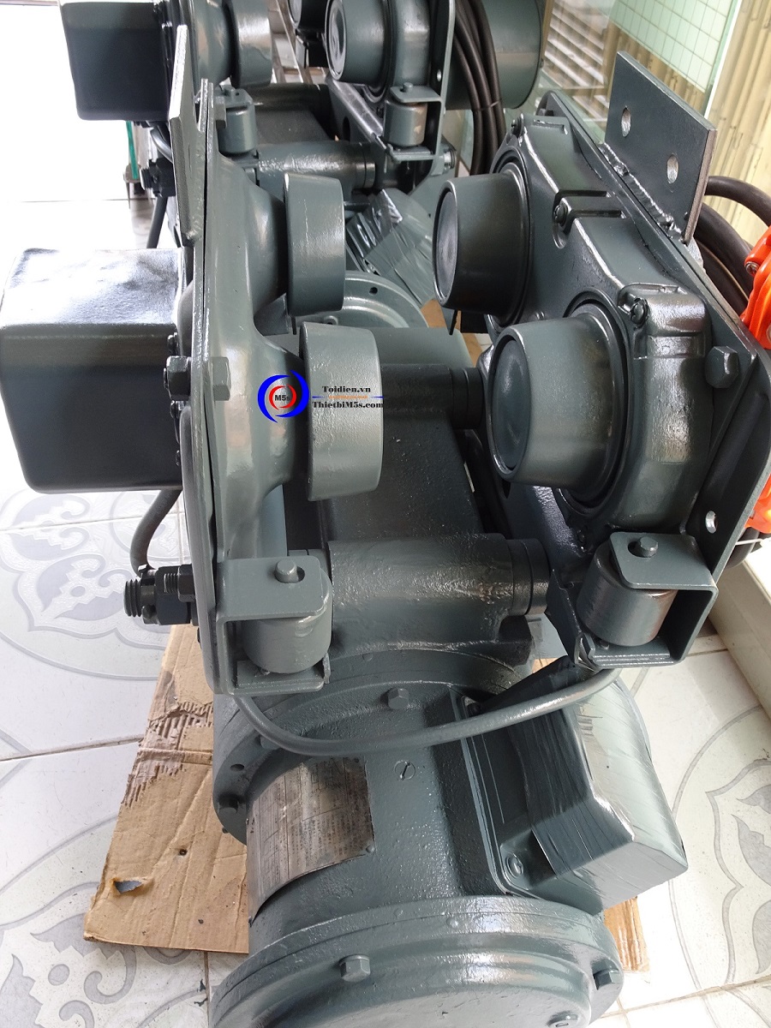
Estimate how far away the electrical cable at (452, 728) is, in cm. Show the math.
Edges: (236, 704), (618, 677)
True size ≈ 23.8 cm
Size in the image = √((618 - 236)² + (704 - 677)²) = 383 px
Focal length ≈ 830 px
Depth = focal length × true size / size in the image = 830 × 23.8 / 383 = 51.6 cm
